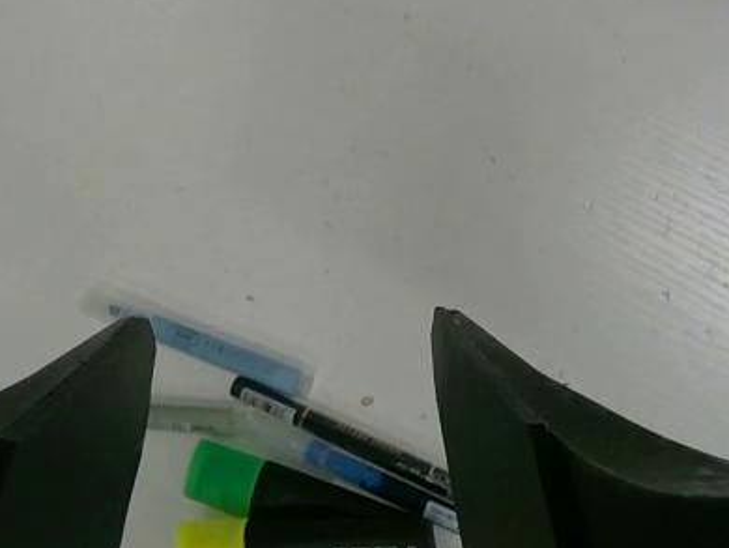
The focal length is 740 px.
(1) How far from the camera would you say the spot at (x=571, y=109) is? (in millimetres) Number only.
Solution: 312
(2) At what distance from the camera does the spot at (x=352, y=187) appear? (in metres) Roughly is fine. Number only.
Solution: 0.33
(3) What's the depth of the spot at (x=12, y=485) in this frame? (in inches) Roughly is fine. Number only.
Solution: 3
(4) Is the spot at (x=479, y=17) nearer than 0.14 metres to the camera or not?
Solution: No.
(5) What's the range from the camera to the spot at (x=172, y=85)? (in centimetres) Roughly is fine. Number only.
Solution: 36
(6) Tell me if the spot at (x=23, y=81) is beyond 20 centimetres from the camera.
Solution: Yes.
